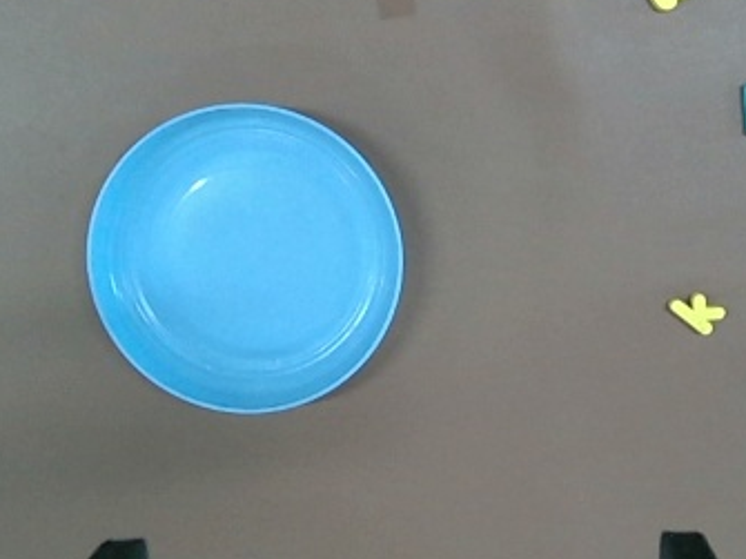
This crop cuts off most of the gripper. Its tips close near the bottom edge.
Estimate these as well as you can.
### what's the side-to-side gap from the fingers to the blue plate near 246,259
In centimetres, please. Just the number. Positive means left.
13.3

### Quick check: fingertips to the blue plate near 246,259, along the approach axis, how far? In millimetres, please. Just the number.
403

